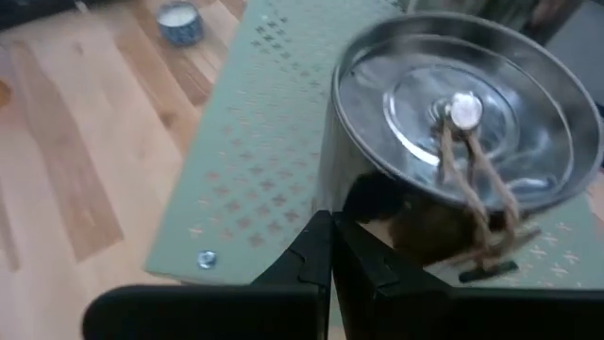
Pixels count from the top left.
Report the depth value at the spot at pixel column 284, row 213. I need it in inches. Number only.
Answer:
6.4
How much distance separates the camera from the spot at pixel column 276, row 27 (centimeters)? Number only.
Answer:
23.2
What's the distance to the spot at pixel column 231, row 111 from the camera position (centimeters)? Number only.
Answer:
19.2
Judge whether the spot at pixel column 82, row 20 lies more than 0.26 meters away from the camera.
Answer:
Yes
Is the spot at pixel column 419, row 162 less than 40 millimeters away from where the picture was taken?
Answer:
No
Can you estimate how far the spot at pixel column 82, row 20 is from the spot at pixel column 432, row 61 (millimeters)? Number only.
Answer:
555
